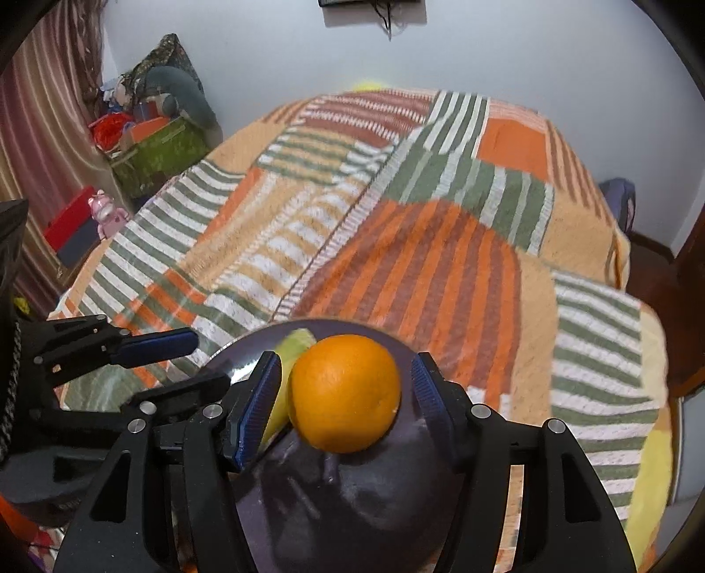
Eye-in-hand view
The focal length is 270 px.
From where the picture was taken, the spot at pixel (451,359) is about 16.7 centimetres away.
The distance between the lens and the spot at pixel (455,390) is 8.6 centimetres.
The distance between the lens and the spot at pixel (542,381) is 14.3 centimetres.
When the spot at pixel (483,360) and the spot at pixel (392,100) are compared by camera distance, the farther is the spot at pixel (392,100).
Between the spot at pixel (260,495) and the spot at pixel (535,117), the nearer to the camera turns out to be the spot at pixel (260,495).
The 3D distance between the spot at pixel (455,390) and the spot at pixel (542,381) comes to 11.6 centimetres.
